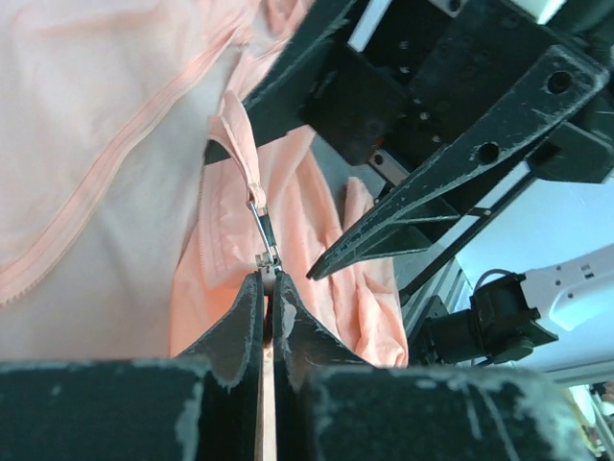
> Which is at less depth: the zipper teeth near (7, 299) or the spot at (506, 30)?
The spot at (506, 30).
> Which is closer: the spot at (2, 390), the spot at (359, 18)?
The spot at (2, 390).
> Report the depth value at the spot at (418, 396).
3.2 cm.
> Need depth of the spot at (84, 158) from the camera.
26.8 cm.
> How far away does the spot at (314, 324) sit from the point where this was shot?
9.9 cm.
